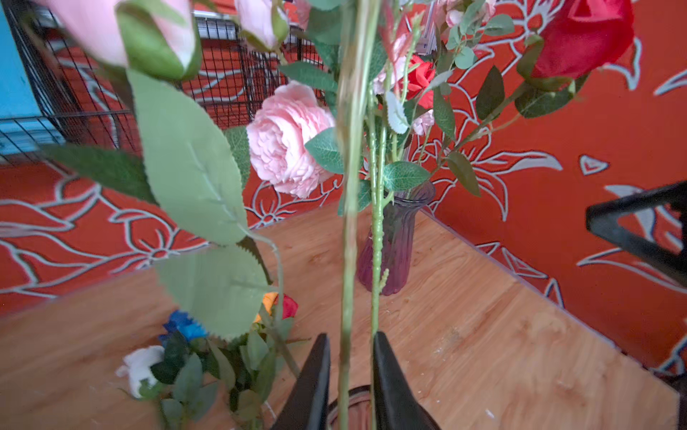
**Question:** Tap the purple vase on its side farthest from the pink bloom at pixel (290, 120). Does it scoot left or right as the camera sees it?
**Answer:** Left

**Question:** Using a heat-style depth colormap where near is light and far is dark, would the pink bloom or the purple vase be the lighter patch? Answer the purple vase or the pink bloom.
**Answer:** The pink bloom

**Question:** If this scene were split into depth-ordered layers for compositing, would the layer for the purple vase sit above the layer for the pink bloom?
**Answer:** No

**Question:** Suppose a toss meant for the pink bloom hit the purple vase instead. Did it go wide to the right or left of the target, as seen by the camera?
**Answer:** Right

